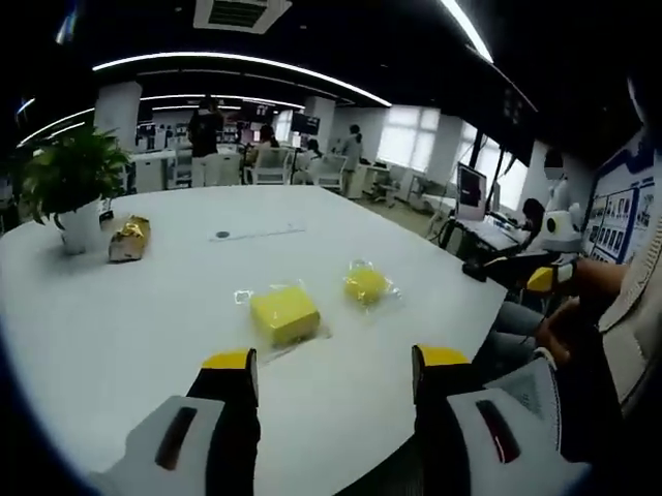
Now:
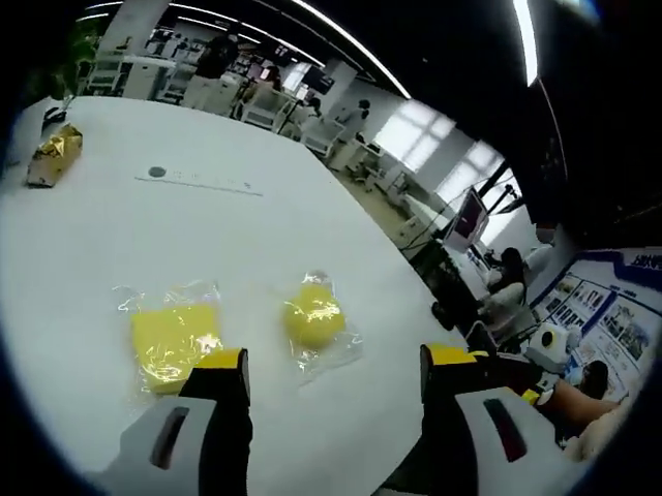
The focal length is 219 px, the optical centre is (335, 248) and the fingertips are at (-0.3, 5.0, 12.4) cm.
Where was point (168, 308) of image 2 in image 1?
[271, 292]
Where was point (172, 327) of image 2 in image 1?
[279, 300]
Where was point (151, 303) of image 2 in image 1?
[260, 293]
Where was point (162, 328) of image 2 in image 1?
[274, 302]
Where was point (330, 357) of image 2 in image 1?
[383, 307]
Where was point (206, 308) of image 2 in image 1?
[298, 287]
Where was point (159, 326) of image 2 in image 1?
[271, 302]
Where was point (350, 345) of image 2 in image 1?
[395, 299]
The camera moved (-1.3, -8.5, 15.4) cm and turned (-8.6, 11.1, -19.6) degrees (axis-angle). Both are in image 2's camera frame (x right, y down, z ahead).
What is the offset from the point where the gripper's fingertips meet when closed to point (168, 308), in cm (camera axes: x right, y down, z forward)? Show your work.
In image 1: (271, 292)
Lens distortion: too large to triangulate
Estimated depth ≈ 15.5 cm
Right of the camera ≈ -15.6 cm
Down from the camera ≈ 5.7 cm
Offset = (right, down, depth) - fingertips = (-15.6, 5.7, 15.5) - (-0.3, 5.0, 12.4) = (-15.3, 0.7, 3.1) cm
Between the fingers? no
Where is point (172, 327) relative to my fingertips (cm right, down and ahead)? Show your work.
In image 1: (279, 300)
Lens distortion: too large to triangulate
Estimated depth ≈ 14.5 cm
Right of the camera ≈ -14.4 cm
Down from the camera ≈ 7.0 cm
Offset = (right, down, depth) - fingertips = (-14.4, 7.0, 14.5) - (-0.3, 5.0, 12.4) = (-14.1, 2.0, 2.1) cm
Between the fingers? no
